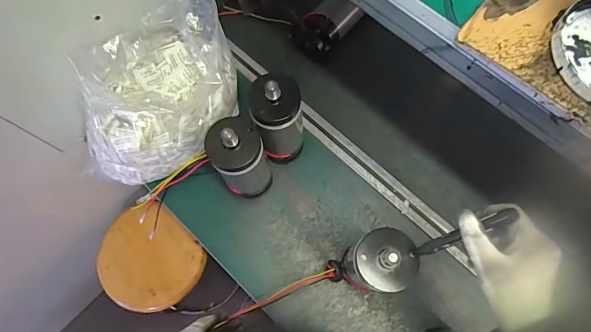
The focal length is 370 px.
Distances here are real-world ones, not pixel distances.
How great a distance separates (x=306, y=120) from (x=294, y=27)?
0.21m

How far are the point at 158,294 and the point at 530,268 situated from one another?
87.8 centimetres

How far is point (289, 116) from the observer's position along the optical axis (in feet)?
1.86

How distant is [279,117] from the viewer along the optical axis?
56.4 centimetres

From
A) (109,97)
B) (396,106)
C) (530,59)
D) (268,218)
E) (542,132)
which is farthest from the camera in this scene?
(396,106)

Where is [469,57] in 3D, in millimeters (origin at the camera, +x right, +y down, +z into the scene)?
(172, -107, 371)

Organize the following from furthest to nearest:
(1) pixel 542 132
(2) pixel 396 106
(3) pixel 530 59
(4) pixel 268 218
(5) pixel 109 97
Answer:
1. (2) pixel 396 106
2. (4) pixel 268 218
3. (5) pixel 109 97
4. (1) pixel 542 132
5. (3) pixel 530 59

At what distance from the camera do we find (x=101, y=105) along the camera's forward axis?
2.026ft

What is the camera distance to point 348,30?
787mm

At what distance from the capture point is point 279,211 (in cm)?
71.0

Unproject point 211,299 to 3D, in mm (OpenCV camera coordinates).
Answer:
(-315, 499, 1399)

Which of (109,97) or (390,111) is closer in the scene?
(109,97)

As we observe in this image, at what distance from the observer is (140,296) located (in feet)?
3.30

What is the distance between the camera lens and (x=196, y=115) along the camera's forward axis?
24.87 inches

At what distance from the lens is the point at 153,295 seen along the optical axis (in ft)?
3.18

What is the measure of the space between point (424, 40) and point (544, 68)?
117 mm

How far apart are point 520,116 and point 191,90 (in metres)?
0.57

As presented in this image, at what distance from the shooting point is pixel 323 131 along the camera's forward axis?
765mm

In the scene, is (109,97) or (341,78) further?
(341,78)

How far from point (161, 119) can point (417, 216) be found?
0.50 metres

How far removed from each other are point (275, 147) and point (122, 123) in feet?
0.85

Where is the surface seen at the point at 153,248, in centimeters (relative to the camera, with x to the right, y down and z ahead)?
(-36.2, 21.0, 95.2)

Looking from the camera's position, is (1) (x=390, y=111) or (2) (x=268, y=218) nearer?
(2) (x=268, y=218)
